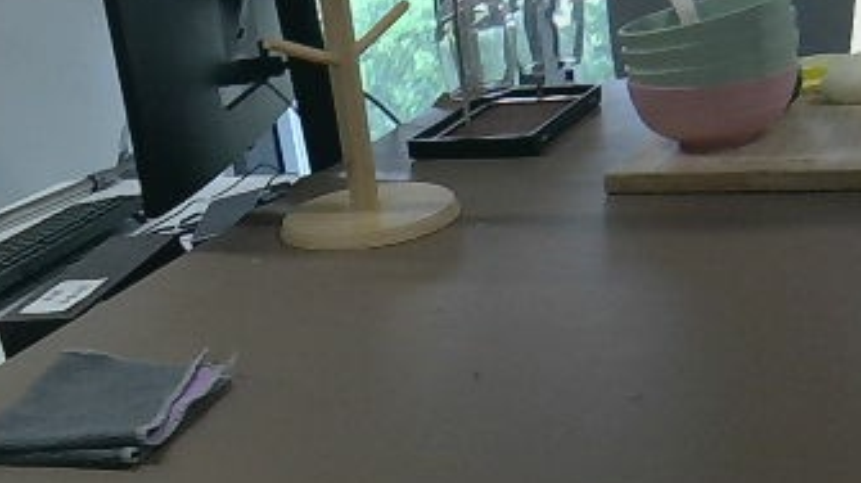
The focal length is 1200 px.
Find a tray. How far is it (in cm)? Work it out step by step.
Position in the image: (512, 122)
Edge pixels: (420, 131), (584, 116)
Apparent size = √((584 - 420)² + (131 - 116)²) = 165 px
Actual size ≈ 16.1 cm
Depth = focal length · actual size / apparent size = 1200 · 16.1 / 165 = 117.1 cm
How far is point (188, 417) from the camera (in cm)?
68.5
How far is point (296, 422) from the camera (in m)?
0.654
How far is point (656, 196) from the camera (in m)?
0.915
